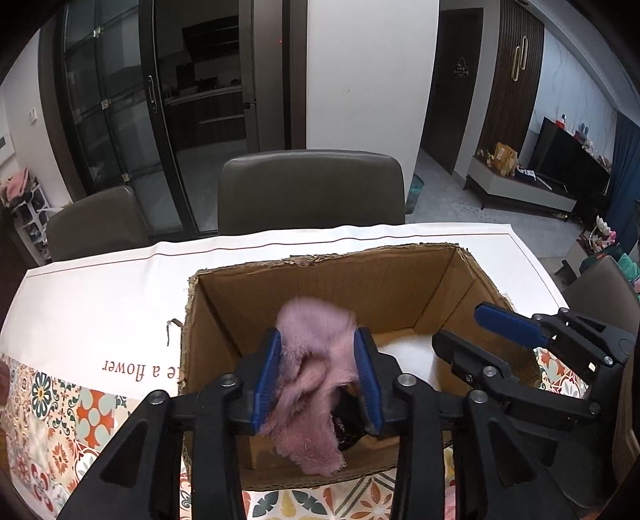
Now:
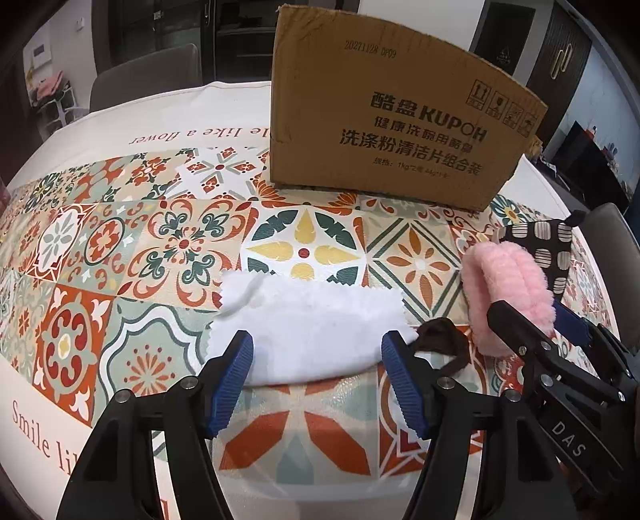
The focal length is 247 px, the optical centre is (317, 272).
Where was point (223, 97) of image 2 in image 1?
[172, 282]
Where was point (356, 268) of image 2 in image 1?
out of view
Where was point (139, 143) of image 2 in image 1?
[112, 374]
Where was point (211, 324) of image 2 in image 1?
out of view
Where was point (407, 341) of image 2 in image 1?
out of view
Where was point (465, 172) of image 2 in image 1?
hidden
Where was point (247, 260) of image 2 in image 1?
out of view
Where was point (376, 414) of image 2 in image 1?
out of view
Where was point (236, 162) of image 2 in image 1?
hidden
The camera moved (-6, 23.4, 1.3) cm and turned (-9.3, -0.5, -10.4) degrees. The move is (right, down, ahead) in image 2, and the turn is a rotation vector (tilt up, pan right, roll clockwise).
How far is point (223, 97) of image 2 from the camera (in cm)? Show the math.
In image 1: (172, 282)
Lens distortion: too large to triangulate
Estimated depth ≈ 33.8 cm
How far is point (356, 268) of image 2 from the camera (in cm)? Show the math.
In image 1: out of view, so can't triangulate
Estimated depth ≈ 17.3 cm
